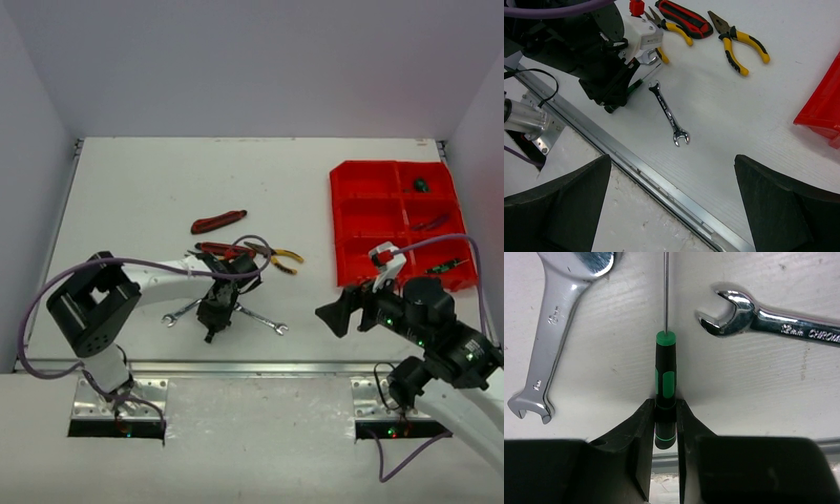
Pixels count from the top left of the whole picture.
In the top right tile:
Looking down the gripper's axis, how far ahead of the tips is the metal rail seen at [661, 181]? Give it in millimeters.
86 mm
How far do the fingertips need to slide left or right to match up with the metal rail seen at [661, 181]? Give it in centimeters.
1.9 cm left
